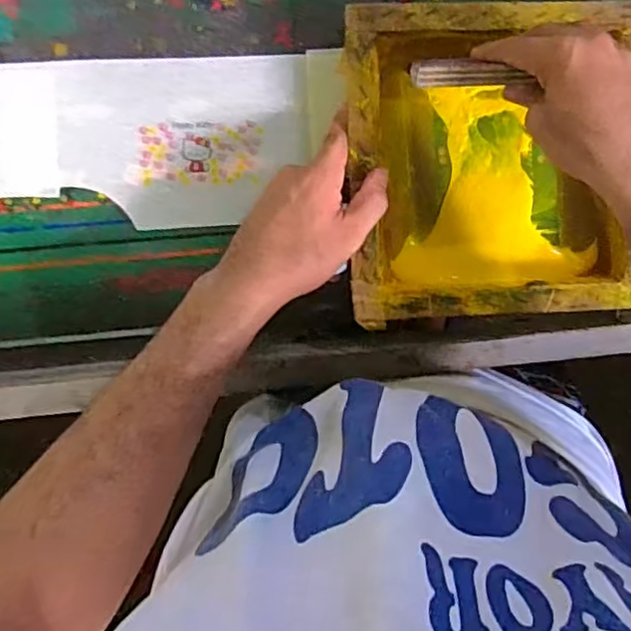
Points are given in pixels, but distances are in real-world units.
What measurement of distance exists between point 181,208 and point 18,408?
0.214 m

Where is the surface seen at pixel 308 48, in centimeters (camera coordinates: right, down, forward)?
(-0.4, -23.0, 51.7)

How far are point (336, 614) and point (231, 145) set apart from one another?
37.1 cm

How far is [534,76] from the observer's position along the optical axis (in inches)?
14.36

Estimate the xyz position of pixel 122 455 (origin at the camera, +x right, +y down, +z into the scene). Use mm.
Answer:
(-105, 76, 429)

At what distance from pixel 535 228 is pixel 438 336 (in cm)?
12.6

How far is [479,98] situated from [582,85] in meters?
0.170

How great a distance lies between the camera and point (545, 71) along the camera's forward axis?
35.5 centimetres

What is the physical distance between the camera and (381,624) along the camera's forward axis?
0.271 m

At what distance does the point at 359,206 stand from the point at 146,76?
217 mm

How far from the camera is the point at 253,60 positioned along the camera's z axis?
52.2 centimetres

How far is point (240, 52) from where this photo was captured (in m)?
0.522

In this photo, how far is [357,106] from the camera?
0.476 meters

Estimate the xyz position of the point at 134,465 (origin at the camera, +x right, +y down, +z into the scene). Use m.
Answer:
(-0.098, 0.081, 0.426)

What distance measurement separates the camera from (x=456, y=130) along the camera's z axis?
50.8cm

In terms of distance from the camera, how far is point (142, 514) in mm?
428

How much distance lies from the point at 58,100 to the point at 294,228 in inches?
9.50

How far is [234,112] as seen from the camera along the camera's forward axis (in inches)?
20.81
